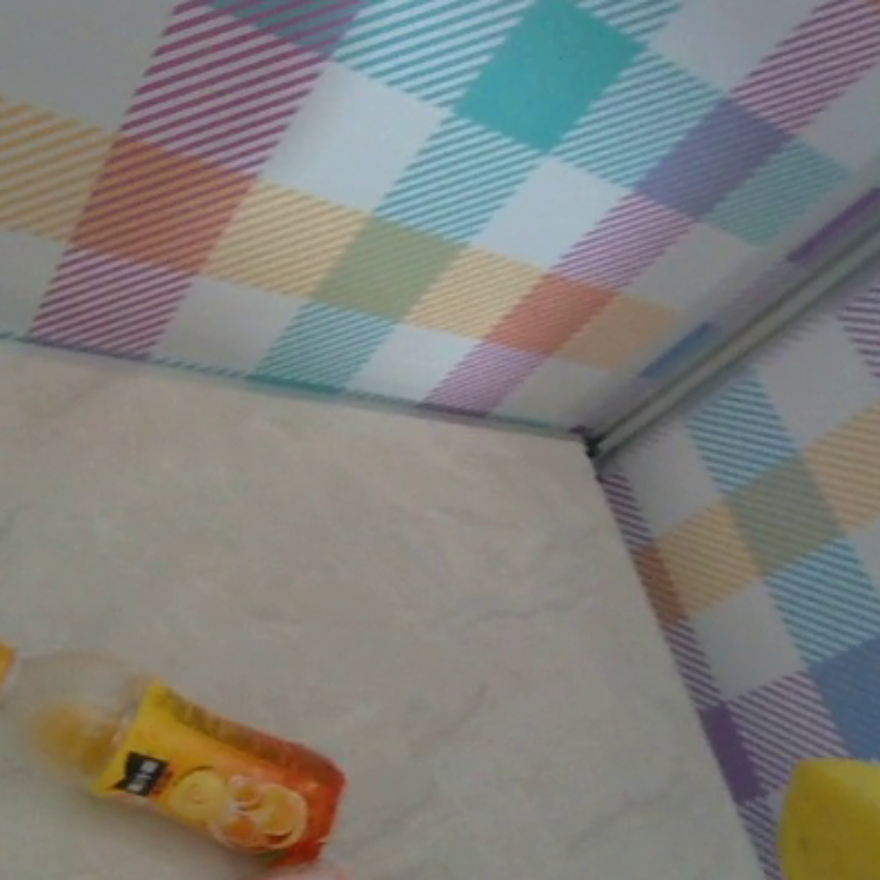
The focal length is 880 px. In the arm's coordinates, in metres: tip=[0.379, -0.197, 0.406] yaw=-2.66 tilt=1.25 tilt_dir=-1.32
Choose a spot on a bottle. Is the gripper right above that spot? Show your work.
Bottle: pixel (105, 722)
Where the gripper would land: below the image
Error right in the image: about 0.061 m
Error up in the image: about 0.155 m
Image right, in the arm's axes = (cos(yaw), sin(yaw)) = (cos(-2.66), sin(-2.66)) = (-0.886, -0.463)
Image up, in the arm's axes = (-sin(yaw), cos(yaw)) = (0.463, -0.886)
Move = error right * image right + error up * image up = 0.061 * (-0.886, -0.463) + 0.155 * (0.463, -0.886) = (0.018, -0.166) m
Target = tip + move = (0.379, -0.197) + (0.018, -0.166) = (0.397, -0.363) m
Distance to move = sqrt(0.018^2 + (-0.166)^2) = 0.167 m
Lined up (within 0.02 m)? 0.167 >= 0.02, so no
